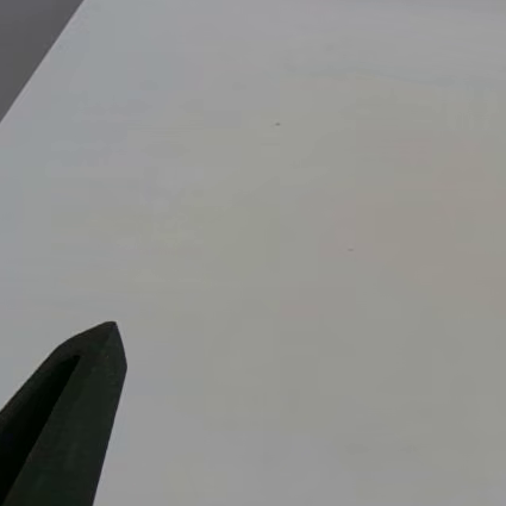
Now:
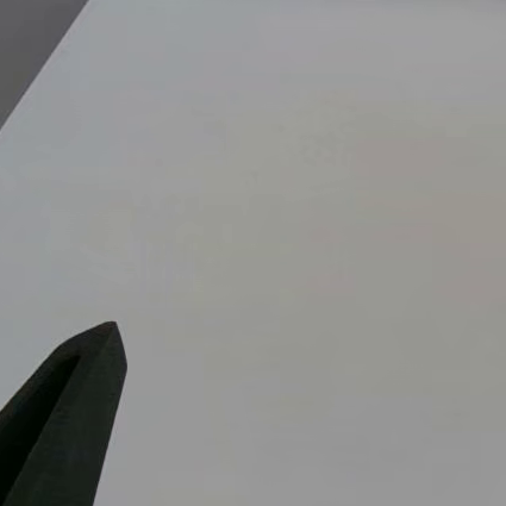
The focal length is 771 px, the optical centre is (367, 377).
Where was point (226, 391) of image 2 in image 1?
[226, 390]
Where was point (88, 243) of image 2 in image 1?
[87, 240]
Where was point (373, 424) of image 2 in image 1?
[373, 424]
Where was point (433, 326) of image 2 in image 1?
[434, 325]
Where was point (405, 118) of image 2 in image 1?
[406, 114]
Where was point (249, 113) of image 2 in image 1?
[249, 109]
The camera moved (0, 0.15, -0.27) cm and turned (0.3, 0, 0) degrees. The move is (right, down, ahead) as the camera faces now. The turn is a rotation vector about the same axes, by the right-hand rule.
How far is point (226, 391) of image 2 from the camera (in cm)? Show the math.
Match in image 1: (226, 390)
Lens distortion: small
Corrected for the turn = (226, 390) rotated by (-0.3, 0, 0) degrees = (226, 394)
Parallax in y = 394 - 391 = 3 px, too small to triangulate
Estimated depth ≈ 35.5 cm
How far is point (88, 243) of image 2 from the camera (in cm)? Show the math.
Match in image 1: (87, 240)
Lens distortion: small
Corrected for the turn = (87, 240) rotated by (-0.3, 0, 0) degrees = (87, 244)
Parallax in x = 87 - 88 = -1 px, too small to triangulate
Estimated depth ≈ 42.0 cm
